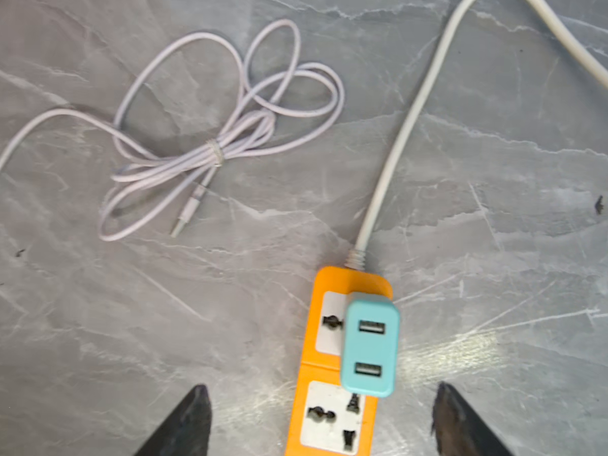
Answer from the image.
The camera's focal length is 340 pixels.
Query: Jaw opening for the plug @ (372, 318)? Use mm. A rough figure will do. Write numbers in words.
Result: twenty-six millimetres
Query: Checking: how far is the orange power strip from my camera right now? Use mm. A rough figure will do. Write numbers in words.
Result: two hundred millimetres
